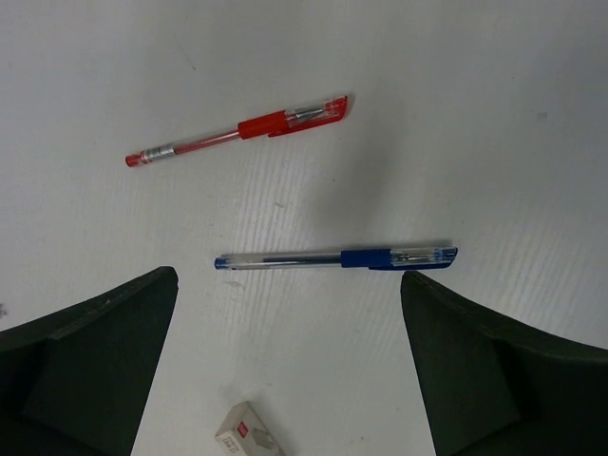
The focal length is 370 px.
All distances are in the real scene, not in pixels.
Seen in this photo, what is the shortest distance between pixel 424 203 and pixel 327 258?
65 mm

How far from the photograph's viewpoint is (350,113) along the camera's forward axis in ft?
0.679

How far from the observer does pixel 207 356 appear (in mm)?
267

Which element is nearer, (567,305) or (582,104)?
(582,104)

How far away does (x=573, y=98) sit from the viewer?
7.10 inches

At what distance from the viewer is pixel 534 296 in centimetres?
20.6

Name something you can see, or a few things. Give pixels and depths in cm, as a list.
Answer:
- red pen [238, 128]: 21.8 cm
- blue pen [337, 259]: 22.5 cm
- wrapped eraser [245, 442]: 24.6 cm

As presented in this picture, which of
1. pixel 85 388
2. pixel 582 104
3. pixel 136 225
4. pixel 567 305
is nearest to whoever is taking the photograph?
pixel 85 388

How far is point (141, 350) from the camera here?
0.386 ft

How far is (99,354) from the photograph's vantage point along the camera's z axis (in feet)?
0.309

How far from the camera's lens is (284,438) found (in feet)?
0.880

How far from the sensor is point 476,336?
0.085 m

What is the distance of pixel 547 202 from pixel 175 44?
229 mm

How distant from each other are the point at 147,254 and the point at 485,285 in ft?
0.719

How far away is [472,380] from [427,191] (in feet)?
0.446

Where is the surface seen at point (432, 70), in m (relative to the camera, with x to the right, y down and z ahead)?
(0.069, -0.085, 0.192)

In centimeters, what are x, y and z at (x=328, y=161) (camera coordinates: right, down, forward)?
(1.6, -4.2, 21.6)

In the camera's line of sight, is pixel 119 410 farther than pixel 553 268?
No
